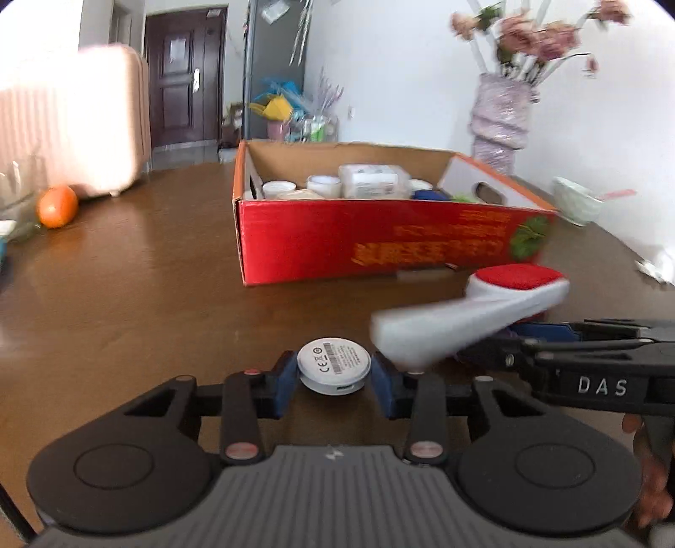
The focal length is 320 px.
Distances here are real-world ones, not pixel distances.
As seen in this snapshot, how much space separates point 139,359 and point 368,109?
169.5 centimetres

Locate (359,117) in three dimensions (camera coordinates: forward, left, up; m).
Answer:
(1.630, -0.131, 0.941)

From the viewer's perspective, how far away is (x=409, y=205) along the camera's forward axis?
0.737 feet

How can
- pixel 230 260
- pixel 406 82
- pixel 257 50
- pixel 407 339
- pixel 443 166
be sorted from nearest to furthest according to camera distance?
1. pixel 407 339
2. pixel 230 260
3. pixel 443 166
4. pixel 406 82
5. pixel 257 50

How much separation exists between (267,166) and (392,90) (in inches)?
47.64

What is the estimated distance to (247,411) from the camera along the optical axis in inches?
2.99

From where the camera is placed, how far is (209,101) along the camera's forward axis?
3.63 meters

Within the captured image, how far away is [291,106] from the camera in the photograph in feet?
7.19

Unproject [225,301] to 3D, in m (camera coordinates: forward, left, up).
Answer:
(0.222, 0.081, -0.014)

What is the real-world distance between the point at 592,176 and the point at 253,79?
276.7 cm

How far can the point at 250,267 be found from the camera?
0.22 m

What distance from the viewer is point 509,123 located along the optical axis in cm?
50.1

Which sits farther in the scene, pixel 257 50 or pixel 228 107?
pixel 228 107

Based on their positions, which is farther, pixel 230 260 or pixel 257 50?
pixel 257 50

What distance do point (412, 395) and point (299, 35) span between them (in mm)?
3114

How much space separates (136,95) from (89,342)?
356mm

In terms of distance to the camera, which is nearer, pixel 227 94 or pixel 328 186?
pixel 328 186

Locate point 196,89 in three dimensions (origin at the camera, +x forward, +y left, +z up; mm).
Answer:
(3456, 1928, 2668)

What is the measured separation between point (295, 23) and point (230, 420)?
3.14 m

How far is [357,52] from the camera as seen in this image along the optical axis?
1487mm

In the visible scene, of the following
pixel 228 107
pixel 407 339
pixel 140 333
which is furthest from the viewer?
pixel 228 107

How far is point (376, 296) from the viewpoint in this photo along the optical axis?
0.24 metres

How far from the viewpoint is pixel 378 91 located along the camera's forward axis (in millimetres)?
1384
